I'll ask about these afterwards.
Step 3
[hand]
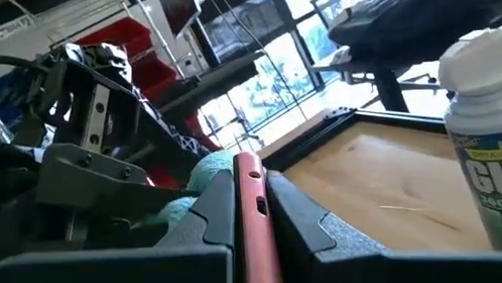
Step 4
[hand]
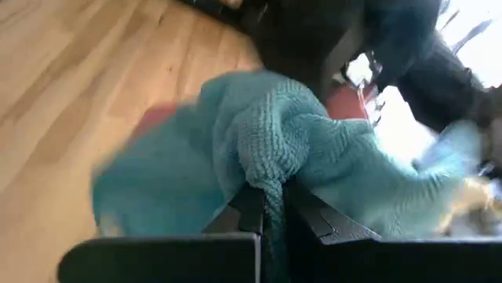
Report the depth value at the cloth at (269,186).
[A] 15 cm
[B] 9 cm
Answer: [B] 9 cm
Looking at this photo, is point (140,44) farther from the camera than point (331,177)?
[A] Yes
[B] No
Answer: [A] Yes
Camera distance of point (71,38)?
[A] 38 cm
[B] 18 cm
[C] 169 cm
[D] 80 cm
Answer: [A] 38 cm
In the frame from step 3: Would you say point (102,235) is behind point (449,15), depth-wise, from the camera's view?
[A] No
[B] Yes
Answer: [A] No
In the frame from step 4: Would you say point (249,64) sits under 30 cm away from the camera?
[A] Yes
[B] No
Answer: [B] No
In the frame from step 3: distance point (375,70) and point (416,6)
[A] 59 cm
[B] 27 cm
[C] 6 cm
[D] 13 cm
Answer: [B] 27 cm
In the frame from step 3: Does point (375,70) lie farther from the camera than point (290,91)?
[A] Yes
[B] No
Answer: [B] No
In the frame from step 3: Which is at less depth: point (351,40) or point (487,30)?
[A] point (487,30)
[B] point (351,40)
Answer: [A] point (487,30)
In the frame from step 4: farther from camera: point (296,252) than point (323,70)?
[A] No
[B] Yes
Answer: [A] No
